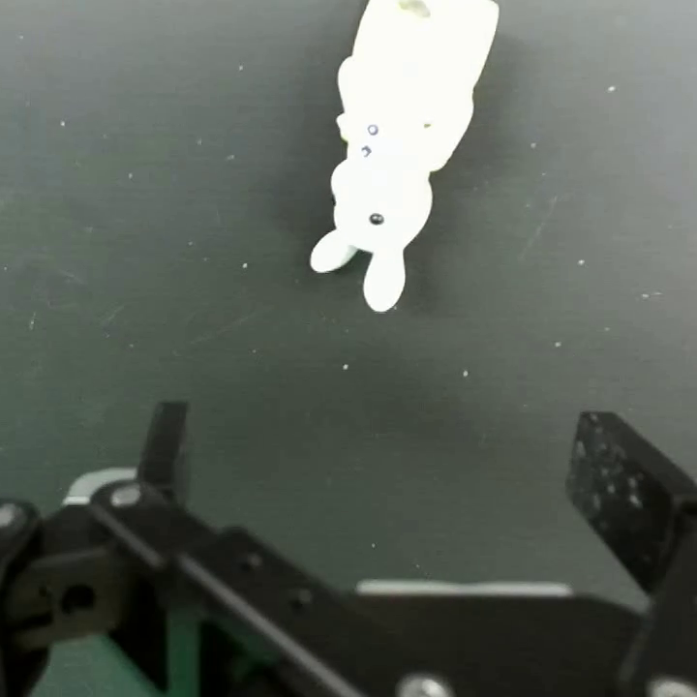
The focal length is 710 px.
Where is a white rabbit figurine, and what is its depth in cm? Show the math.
Location: (402, 117)
Edges: (338, 129), (448, 160)
Apparent size = √((448 − 338)² + (160 − 129)²) = 114 px
True size ≈ 3.7 cm
Depth = focal length × true size ÷ apparent size = 710 × 3.7 ÷ 114 = 23.0 cm
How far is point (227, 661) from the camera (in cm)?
10.0
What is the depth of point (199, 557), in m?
0.09
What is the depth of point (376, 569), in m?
0.33
